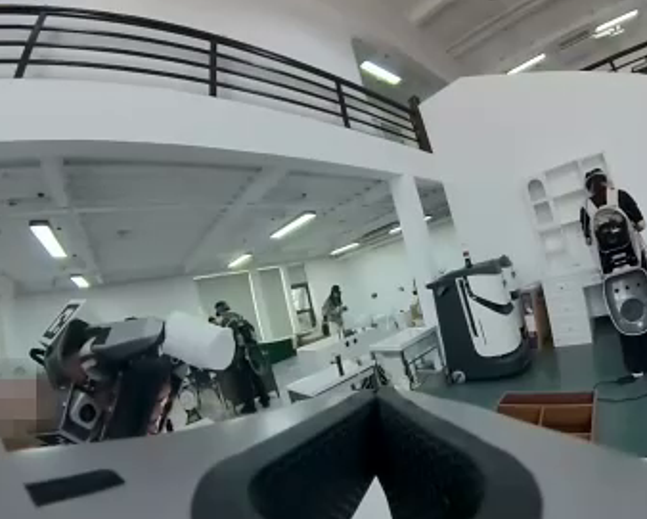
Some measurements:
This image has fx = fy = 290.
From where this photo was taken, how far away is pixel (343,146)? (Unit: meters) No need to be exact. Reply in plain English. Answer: Pixel (343,146) sits about 2.8 m away.
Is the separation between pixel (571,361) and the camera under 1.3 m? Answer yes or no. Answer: no
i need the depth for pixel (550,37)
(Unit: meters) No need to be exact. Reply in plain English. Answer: Approximately 4.3 m.
